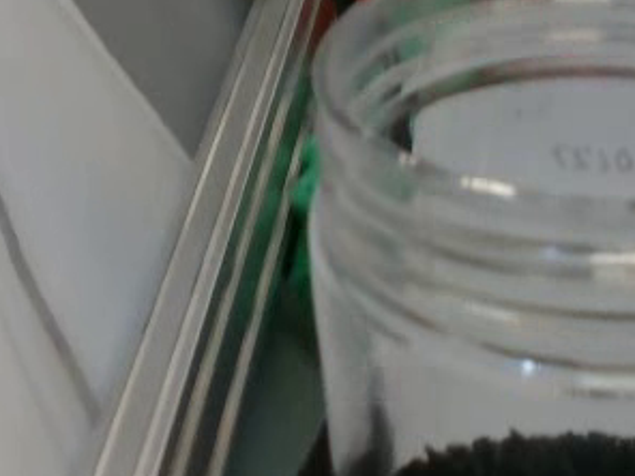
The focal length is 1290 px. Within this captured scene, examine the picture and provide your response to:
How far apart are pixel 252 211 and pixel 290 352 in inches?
7.38

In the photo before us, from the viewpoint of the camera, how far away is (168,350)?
759 millimetres

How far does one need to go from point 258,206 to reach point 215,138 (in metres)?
0.086

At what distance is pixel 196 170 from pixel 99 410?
229 millimetres

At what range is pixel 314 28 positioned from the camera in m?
1.070

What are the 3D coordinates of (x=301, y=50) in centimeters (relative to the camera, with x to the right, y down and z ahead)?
(-1.3, -15.0, 102.9)

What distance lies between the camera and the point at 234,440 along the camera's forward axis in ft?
2.501

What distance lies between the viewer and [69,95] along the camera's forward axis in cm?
86.7

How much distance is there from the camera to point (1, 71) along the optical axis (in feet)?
2.658

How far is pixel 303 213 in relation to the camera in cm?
89.4

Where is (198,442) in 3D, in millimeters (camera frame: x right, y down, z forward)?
(-66, 113, 715)

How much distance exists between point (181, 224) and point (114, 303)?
0.082m

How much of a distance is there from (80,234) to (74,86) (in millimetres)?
112

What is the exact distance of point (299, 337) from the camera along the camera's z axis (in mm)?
1039

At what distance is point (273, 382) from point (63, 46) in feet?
0.971

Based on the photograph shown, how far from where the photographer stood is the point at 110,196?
0.869 m

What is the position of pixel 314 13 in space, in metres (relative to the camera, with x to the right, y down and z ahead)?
(-0.003, -0.188, 1.086)

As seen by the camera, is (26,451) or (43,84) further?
(43,84)

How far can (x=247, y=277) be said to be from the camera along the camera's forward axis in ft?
2.709
